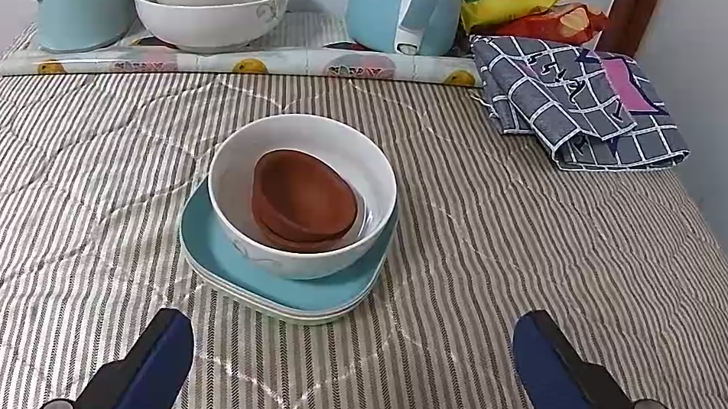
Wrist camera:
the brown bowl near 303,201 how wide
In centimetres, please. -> 7.0
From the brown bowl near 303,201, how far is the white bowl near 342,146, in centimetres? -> 5.3
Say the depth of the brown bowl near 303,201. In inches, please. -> 12.4
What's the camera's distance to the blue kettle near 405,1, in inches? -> 20.0
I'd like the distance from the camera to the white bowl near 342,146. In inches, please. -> 13.4
